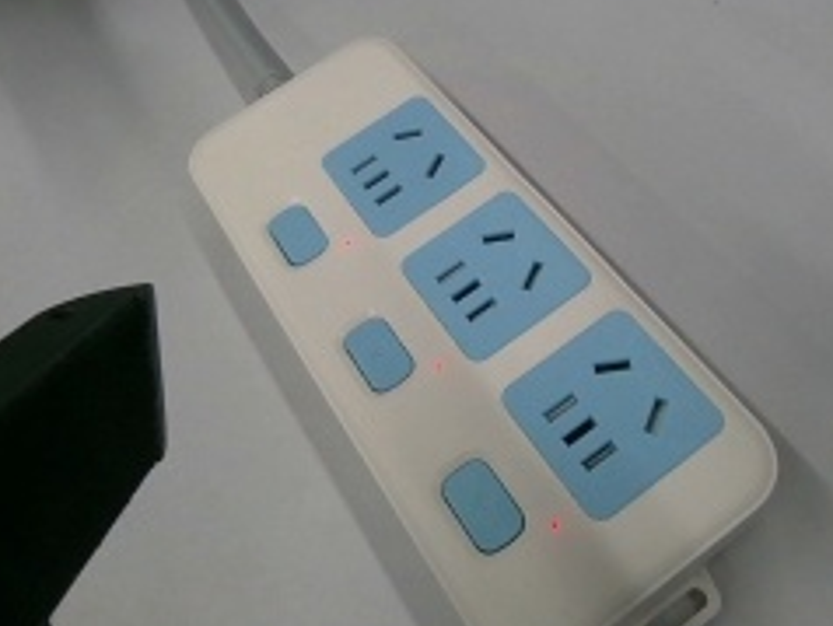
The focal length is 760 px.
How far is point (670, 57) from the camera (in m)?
0.236
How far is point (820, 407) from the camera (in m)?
0.177
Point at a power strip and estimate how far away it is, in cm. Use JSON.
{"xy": [568, 456], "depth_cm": 15.5}
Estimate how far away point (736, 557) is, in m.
0.166
